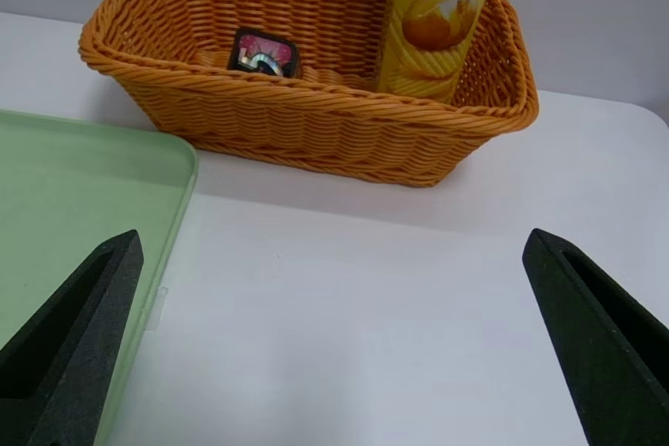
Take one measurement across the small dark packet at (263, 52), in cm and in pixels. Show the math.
Actual size: about 4.3 cm
Edges: (233, 48), (299, 57)
Size in the image = sqrt((299 - 233)^2 + (57 - 48)^2) = 67 px
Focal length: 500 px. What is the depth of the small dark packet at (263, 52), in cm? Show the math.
Distance from the camera = focal length * actual size / size in the image = 500 * 4.3 / 67 = 32.1 cm
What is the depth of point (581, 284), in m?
0.10
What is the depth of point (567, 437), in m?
0.27
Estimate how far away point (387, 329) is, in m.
0.30
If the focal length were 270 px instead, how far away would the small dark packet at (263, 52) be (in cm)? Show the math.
Distance from the camera = focal length * actual size / size in the image = 270 * 4.3 / 67 = 17.3 cm
